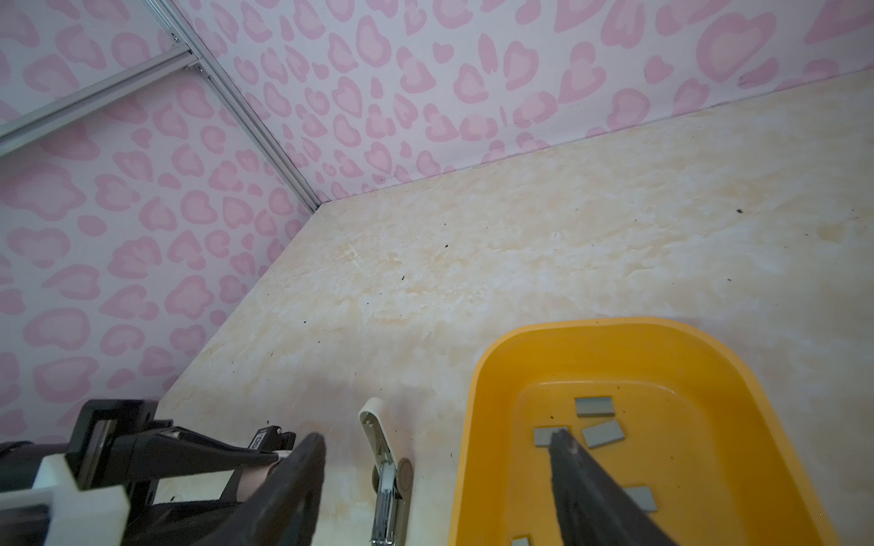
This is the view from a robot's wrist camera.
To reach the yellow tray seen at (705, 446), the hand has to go right.
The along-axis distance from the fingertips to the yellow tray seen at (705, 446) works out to 6.7 cm.
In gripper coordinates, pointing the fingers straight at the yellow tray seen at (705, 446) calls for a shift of 17.9 cm right and 9.7 cm down.
